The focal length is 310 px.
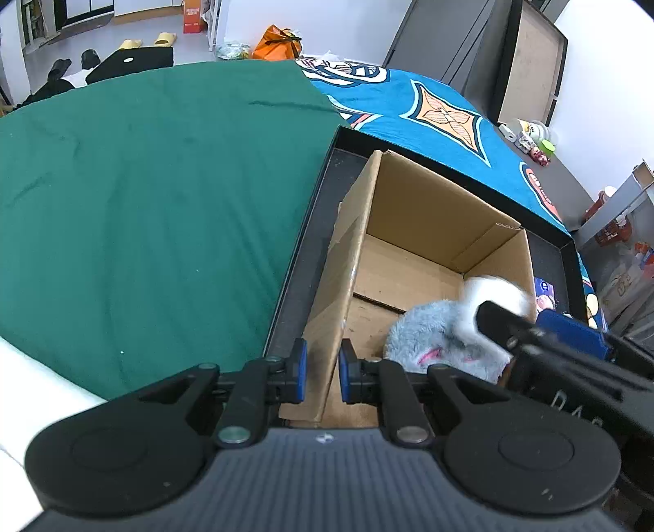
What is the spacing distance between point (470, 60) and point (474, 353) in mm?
753

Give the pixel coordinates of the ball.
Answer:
(495, 295)

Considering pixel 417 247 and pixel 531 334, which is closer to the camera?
pixel 531 334

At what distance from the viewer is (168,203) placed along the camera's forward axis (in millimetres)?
256

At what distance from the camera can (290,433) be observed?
6.0 centimetres

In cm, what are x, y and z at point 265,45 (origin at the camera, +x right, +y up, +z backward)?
(-23.3, 92.2, -96.7)

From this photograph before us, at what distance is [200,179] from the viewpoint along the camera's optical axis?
27.8 centimetres

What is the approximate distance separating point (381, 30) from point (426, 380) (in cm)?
165.8

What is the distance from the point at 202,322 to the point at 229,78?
0.374 m

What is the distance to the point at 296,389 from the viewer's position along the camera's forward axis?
0.095 meters

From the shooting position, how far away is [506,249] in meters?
0.230

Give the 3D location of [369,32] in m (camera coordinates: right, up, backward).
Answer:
(0.228, 1.185, -1.144)

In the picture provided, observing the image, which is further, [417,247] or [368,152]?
[368,152]

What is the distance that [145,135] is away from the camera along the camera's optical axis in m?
0.290

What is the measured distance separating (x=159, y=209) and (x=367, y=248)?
0.640 feet

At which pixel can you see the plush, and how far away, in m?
(433,336), 0.179 m

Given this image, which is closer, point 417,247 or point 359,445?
point 359,445

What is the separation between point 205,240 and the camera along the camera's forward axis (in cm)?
24.7

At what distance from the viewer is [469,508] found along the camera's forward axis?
0.036 meters
